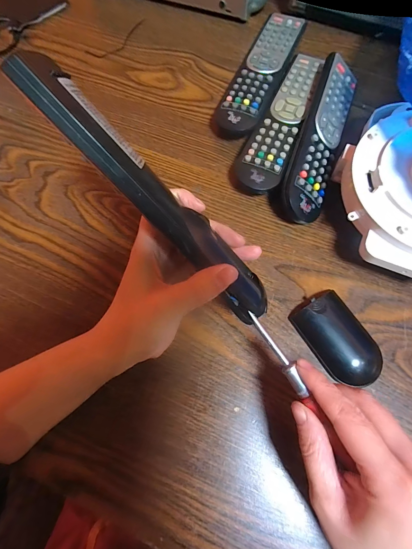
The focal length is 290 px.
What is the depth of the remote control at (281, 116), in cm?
31.3
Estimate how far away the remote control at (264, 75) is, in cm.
33.7
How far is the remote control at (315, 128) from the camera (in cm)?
29.5
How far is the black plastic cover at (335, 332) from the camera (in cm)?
24.8
